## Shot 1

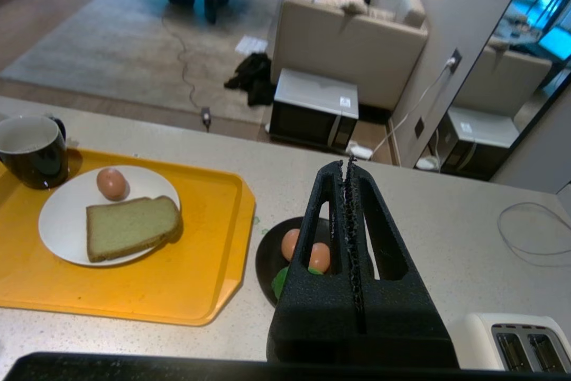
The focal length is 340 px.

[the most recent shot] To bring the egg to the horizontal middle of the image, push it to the right.
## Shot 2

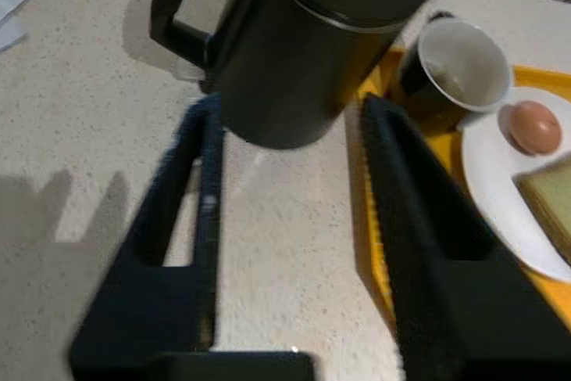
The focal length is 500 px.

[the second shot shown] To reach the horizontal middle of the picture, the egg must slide left.
